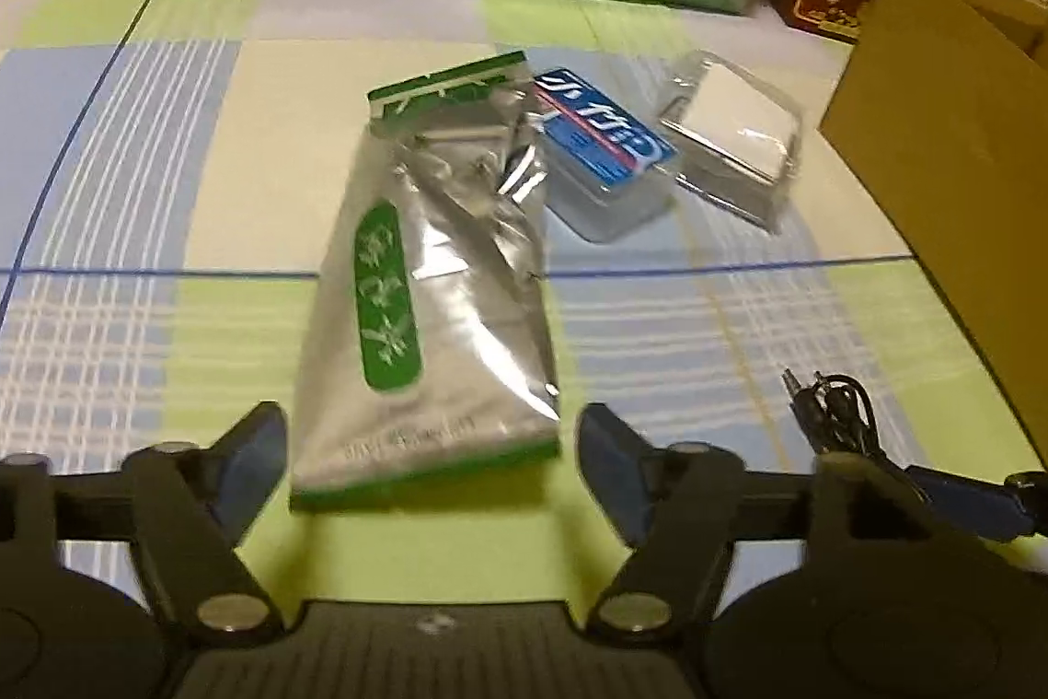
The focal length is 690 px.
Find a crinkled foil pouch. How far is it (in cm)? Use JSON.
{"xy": [439, 289], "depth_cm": 20.4}
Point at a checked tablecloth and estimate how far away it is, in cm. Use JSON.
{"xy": [80, 252], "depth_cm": 24.8}
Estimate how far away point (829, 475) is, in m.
0.084
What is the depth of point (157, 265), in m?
0.250
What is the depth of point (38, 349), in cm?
21.5
